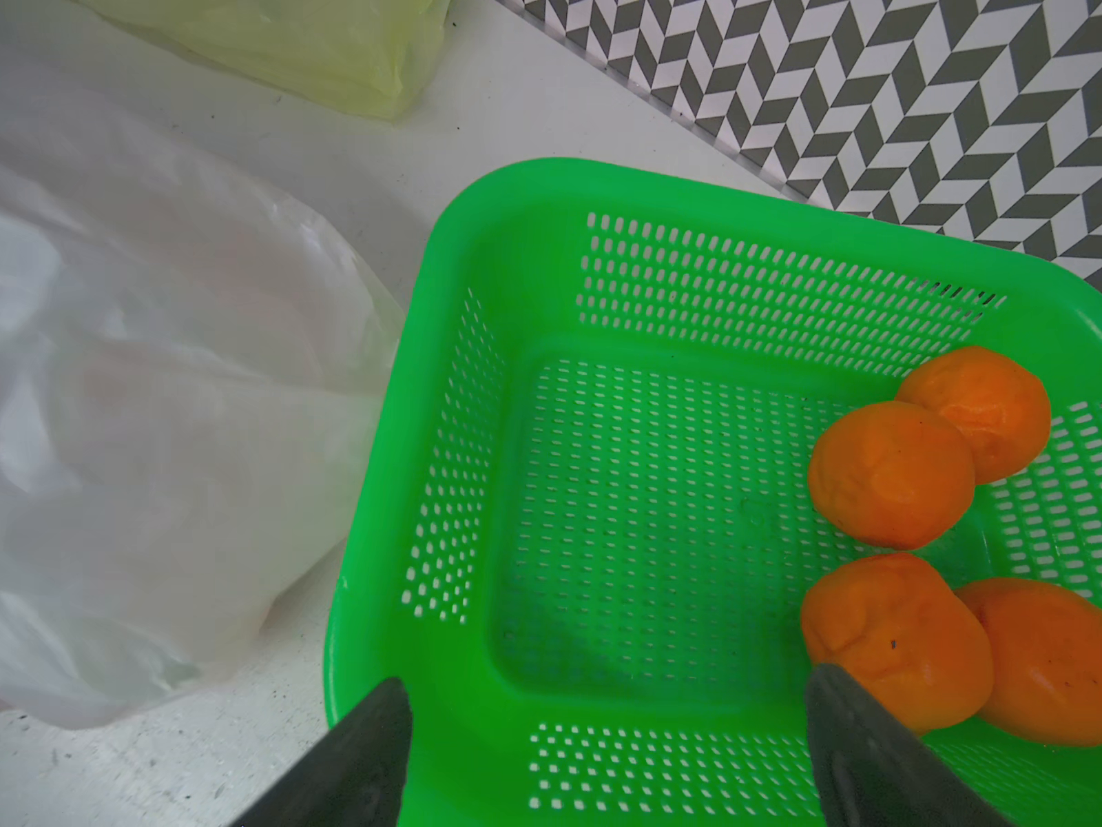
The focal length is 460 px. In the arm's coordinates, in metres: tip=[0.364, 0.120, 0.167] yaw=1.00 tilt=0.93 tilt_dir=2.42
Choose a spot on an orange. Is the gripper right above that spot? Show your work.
Orange: at (974, 386)
Going straight down, the gripper lands at: (523, 681)
Error right in the picture ~ 0.226 m
Error up in the picture ~ 0.135 m
Picture right, in the arm's axes = (cos(yaw), sin(yaw)) = (cos(1.00), sin(1.00)) = (0.540, 0.841)
Picture up, in the arm's axes = (-sin(yaw), cos(yaw)) = (-0.841, 0.540)
Move = error right * picture right + error up * picture up = 0.226 * (0.540, 0.841) + 0.135 * (-0.841, 0.540) = (0.009, 0.263) m
Target = tip + move = (0.364, 0.120) + (0.009, 0.263) = (0.373, 0.383) m
Distance to move = sqrt(0.009**2 + 0.263**2) = 0.263 m
Lined up (within 0.02 m)? 0.263 >= 0.02, so no
